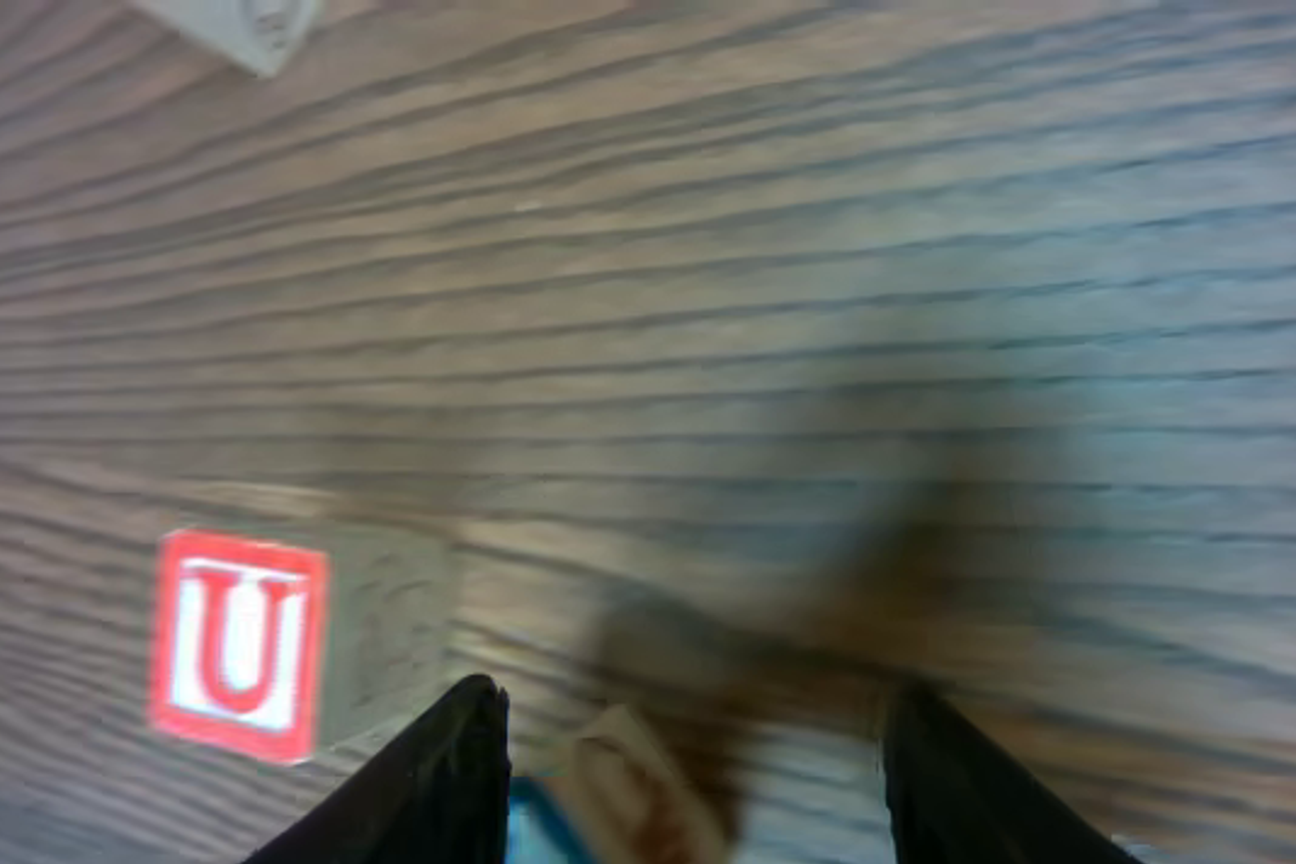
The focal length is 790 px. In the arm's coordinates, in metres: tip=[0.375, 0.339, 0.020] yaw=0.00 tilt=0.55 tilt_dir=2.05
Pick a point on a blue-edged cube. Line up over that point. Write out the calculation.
Blue-edged cube: pixel (615, 802)
Spot straight below the gripper: (764, 669)
Gap right in the image ≈ -0.016 m
Gap up in the image ≈ -0.015 m
Image right, in the arm's axes = (cos(yaw), sin(yaw)) = (cos(0.00), sin(0.00)) = (1.000, 0.000)
Image up, in the arm's axes = (-sin(yaw), cos(yaw)) = (0.000, 1.000)
Move = gap right × image right + gap up × image up = -0.016 × (1.000, 0.000) + (-0.015) × (0.000, 1.000) = (-0.016, -0.015) m
Target = tip + move = (0.375, 0.339) + (-0.016, -0.015) = (0.359, 0.324) m
Length of the move = √((-0.016)² + (-0.015)²) = 0.022 m
Lined up before moving (within 0.02 m)? 0.022 ≥ 0.02, so no
